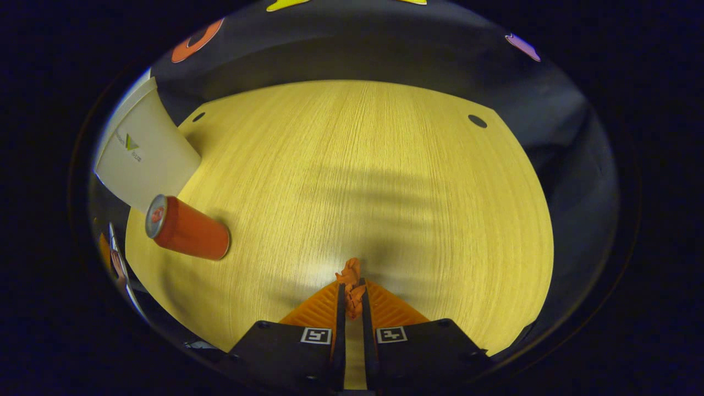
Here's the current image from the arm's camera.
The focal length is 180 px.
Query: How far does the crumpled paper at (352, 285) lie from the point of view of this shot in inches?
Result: 4.8
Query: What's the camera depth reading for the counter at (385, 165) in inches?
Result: 9.8
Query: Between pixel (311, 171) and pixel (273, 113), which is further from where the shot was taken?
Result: pixel (273, 113)
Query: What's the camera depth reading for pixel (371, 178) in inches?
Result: 9.4
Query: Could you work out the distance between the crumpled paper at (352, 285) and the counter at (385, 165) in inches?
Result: 7.5
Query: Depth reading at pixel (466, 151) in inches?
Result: 10.4
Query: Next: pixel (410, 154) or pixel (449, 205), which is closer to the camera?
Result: pixel (449, 205)
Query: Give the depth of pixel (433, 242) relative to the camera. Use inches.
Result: 7.7
